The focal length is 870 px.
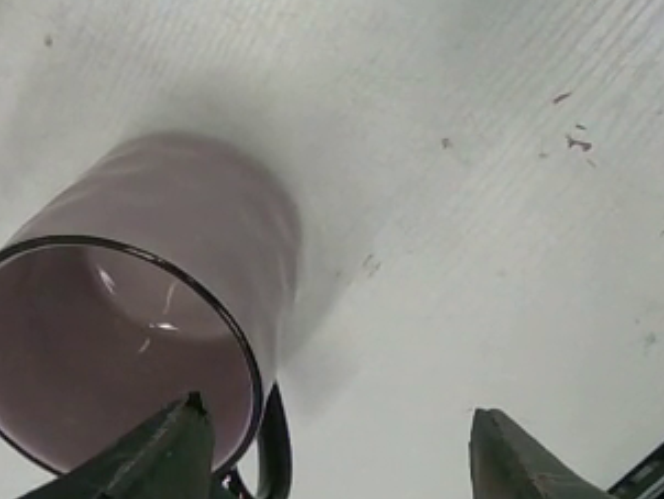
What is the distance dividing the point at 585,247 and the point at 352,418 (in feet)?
0.379

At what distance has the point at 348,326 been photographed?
0.324 m

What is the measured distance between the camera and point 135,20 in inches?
11.08

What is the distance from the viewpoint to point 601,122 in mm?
275

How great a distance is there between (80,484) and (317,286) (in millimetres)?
216

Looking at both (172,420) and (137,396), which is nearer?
(172,420)

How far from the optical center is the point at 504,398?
33.0 cm

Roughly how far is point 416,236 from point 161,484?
196 millimetres

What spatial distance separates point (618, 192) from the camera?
285 millimetres

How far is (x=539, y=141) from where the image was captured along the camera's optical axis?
28.1 cm

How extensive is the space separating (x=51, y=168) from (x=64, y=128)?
1.6 cm

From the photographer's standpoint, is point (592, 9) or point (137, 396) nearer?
point (592, 9)

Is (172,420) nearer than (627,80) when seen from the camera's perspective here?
Yes

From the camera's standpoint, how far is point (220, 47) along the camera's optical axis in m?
0.282

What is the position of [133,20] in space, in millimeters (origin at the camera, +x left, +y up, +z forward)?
(62, 72, 282)

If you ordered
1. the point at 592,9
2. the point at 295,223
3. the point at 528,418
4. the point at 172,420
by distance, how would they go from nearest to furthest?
the point at 172,420 → the point at 592,9 → the point at 295,223 → the point at 528,418

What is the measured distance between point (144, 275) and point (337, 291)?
71mm

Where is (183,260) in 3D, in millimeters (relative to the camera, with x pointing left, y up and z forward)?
(38, -3, 225)

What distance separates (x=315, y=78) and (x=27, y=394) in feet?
0.435

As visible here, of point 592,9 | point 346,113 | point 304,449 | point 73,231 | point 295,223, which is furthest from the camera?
point 304,449

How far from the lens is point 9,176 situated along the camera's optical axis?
1.032 ft

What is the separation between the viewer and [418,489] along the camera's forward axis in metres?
0.358

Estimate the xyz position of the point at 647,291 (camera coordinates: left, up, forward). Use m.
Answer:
(-0.111, -0.015, 0.300)
